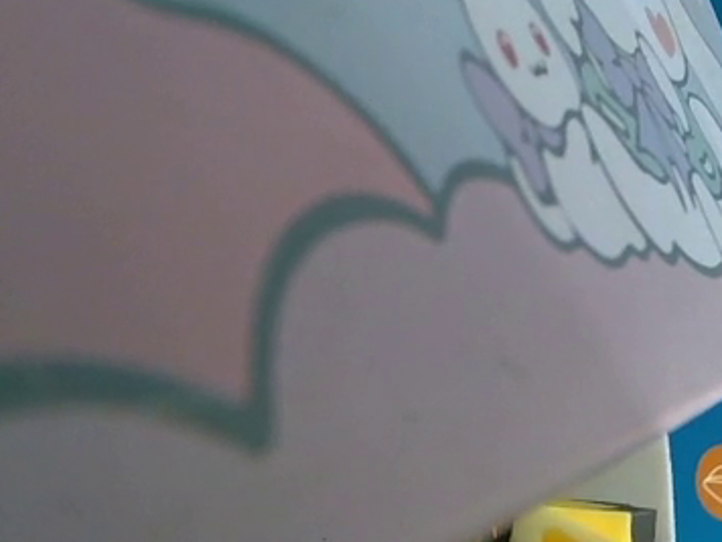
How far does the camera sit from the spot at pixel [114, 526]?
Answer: 0.042 metres
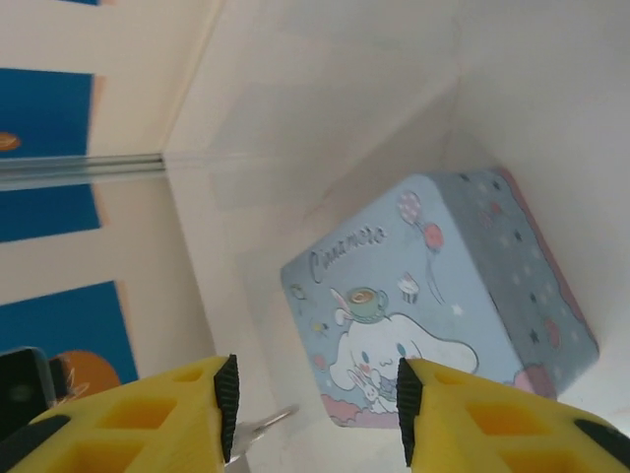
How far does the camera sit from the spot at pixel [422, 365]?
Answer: 0.085 metres
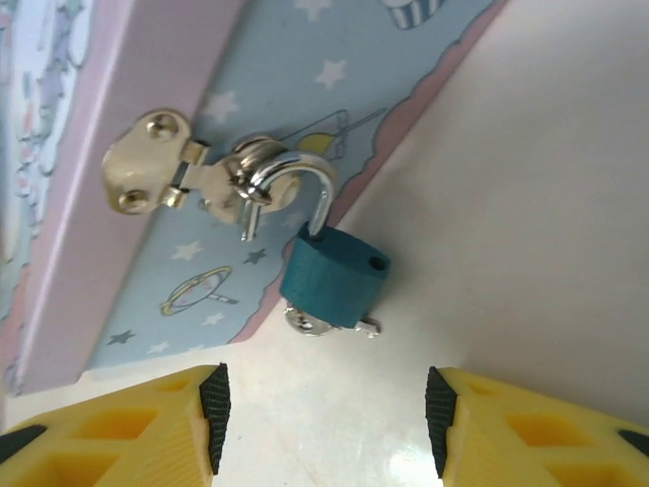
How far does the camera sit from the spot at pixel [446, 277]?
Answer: 0.099 metres
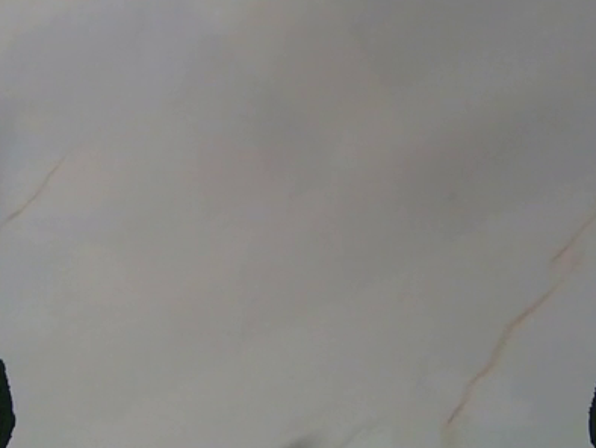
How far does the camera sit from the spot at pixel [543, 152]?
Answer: 0.235 metres
